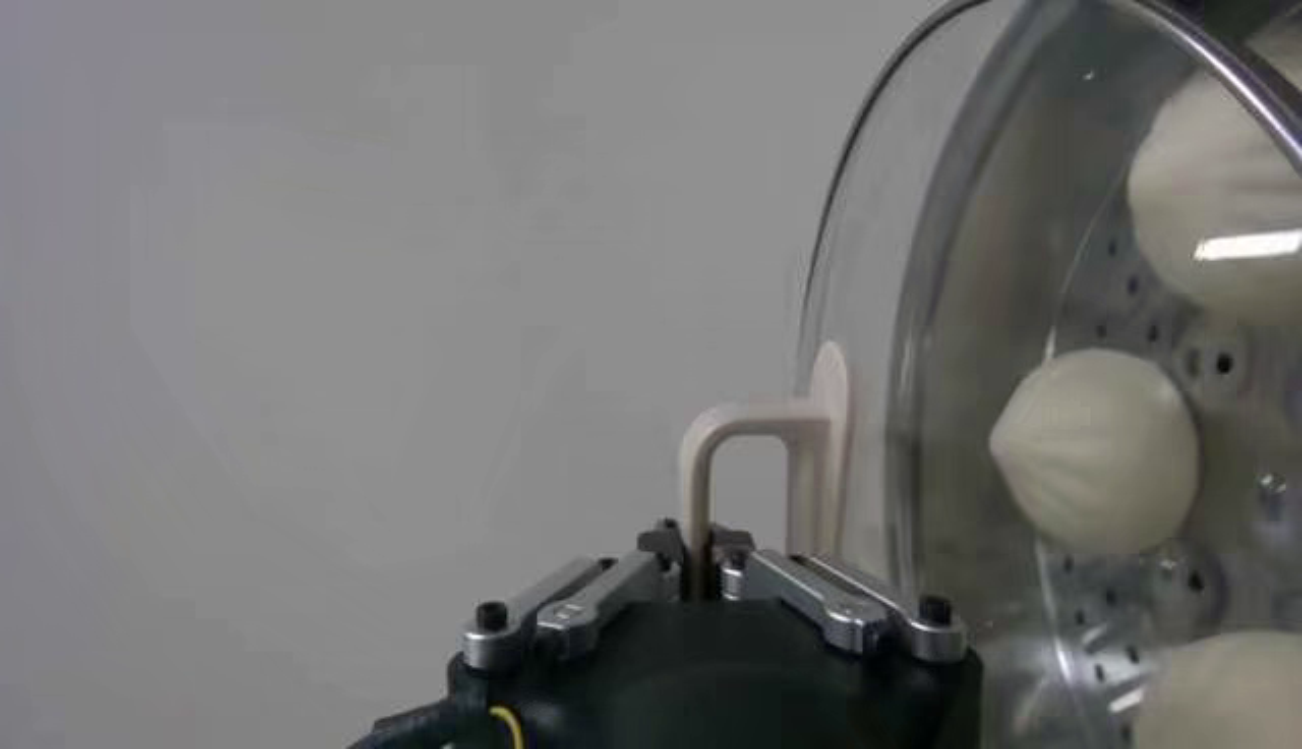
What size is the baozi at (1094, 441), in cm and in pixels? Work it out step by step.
Real size ≈ 7.4 cm
Opposite edges: (1050, 357), (1150, 546)
Apparent size = √((1150 − 1050)² + (546 − 357)²) = 214 px
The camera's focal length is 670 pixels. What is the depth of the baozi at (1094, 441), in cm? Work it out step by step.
Distance = focal length × real size ÷ apparent size = 670 × 7.4 ÷ 214 = 23.2 cm
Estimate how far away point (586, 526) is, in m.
0.55
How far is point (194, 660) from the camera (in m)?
0.57
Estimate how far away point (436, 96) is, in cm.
53.8
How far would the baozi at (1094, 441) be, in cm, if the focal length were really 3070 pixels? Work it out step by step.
Distance = focal length × real size ÷ apparent size = 3070 × 7.4 ÷ 214 = 106.2 cm
